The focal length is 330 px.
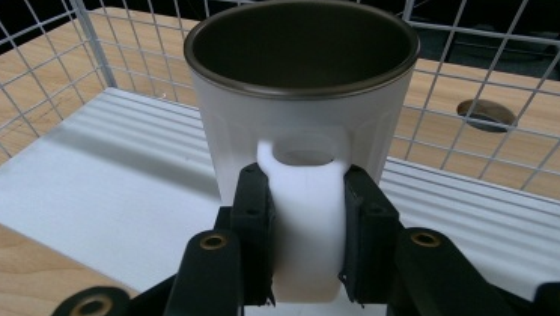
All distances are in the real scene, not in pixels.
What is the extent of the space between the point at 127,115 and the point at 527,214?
0.308 m

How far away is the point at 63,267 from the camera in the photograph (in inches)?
7.87

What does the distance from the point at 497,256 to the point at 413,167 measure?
0.244 feet

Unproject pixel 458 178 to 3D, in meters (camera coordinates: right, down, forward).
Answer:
(0.122, 0.014, 0.225)

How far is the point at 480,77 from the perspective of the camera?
34.4cm

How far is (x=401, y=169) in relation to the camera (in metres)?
0.232

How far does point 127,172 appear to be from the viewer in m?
0.236

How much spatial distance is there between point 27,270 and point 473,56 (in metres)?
1.682

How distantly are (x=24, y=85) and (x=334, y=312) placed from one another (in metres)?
0.395

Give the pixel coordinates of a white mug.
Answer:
(301, 97)

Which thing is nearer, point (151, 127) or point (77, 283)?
point (77, 283)

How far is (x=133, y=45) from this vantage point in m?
0.415

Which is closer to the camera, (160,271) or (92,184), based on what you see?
(160,271)

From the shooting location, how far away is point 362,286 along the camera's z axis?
7.6 cm

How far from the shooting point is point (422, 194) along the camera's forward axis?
0.216 m

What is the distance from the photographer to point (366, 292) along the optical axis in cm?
7.7

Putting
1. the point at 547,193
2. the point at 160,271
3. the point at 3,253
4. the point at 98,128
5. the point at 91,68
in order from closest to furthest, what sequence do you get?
the point at 160,271 < the point at 3,253 < the point at 547,193 < the point at 98,128 < the point at 91,68

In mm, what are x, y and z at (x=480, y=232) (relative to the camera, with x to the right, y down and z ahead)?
(120, 44, 195)
